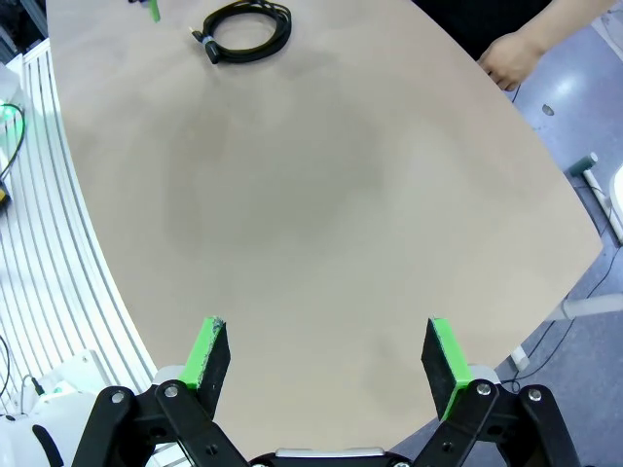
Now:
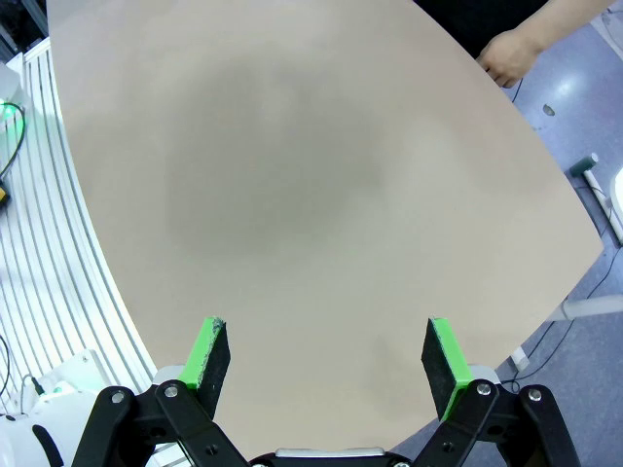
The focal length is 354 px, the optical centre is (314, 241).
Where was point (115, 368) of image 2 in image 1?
[115, 368]
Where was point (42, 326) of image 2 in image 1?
[42, 326]
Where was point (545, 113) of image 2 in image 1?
[545, 113]
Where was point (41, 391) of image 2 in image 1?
[41, 391]
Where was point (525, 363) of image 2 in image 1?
[525, 363]
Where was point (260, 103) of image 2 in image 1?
[259, 104]
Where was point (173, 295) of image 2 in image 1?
[173, 295]
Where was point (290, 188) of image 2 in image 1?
[289, 188]
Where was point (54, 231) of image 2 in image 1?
[53, 231]
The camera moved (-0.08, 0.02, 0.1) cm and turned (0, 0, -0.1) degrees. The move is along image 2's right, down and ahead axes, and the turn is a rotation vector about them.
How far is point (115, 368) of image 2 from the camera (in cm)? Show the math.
Match in image 1: (115, 368)
Lens distortion: too large to triangulate
Depth by eye ≈ 47.2 cm
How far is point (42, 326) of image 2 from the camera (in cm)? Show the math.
Match in image 1: (42, 326)
Lens distortion: too large to triangulate
Depth by eye ≈ 47.6 cm
